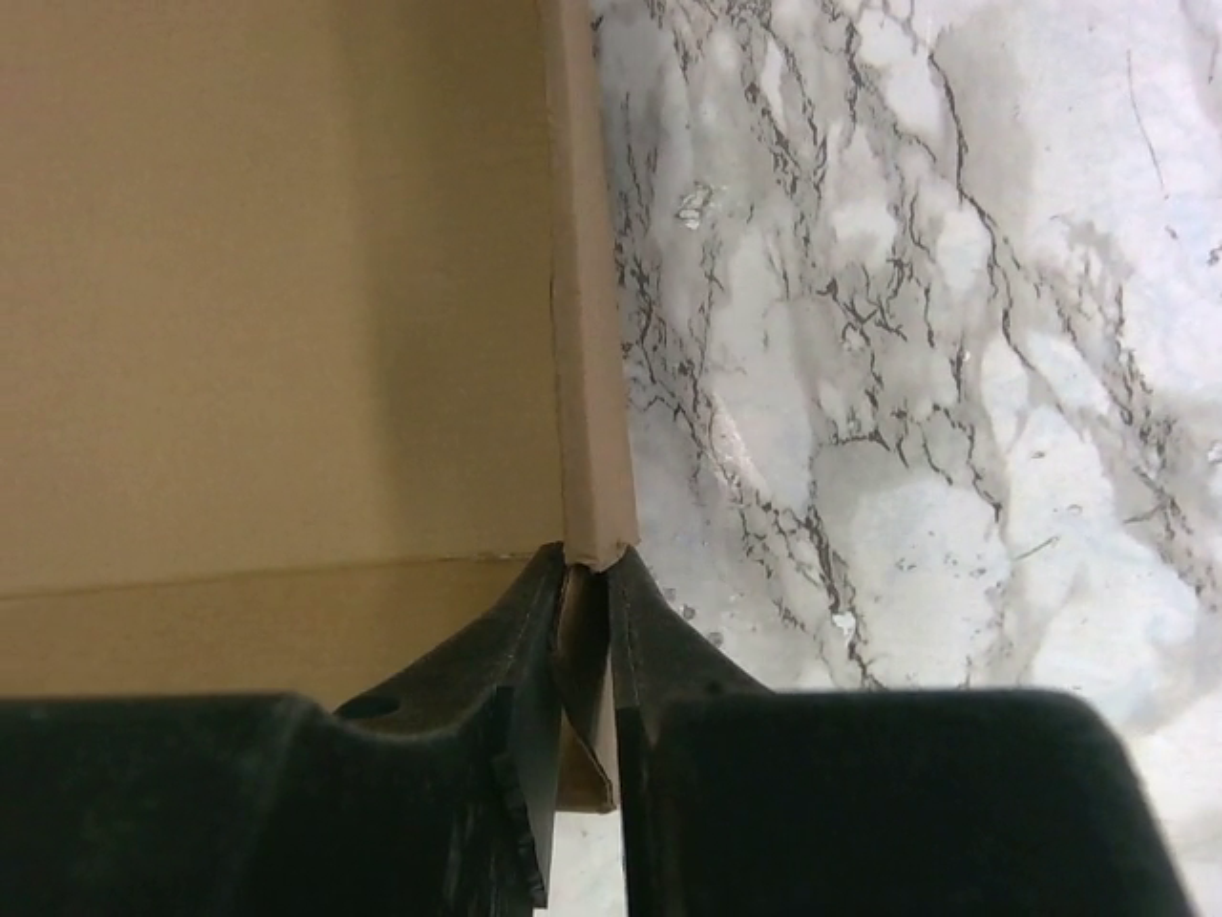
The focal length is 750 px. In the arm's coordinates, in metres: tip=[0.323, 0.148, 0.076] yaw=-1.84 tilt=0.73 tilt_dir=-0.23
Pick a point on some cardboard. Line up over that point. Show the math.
Cardboard: at (312, 377)
Where the gripper would land: (587, 562)
Error right in the picture ~ -0.078 m
Error up in the picture ~ 0.037 m
Picture right, in the arm's axes = (cos(yaw), sin(yaw)) = (cos(-1.84), sin(-1.84)) = (-0.266, -0.964)
Picture up, in the arm's axes = (-sin(yaw), cos(yaw)) = (0.964, -0.266)
Move = error right * picture right + error up * picture up = -0.078 * (-0.266, -0.964) + 0.037 * (0.964, -0.266) = (0.056, 0.065) m
Goal = tip + move = (0.323, 0.148) + (0.056, 0.065) = (0.379, 0.213) m
Distance to move = sqrt(0.056**2 + 0.065**2) = 0.086 m
Lined up before the move (within 0.02 m)? 0.086 >= 0.02, so no
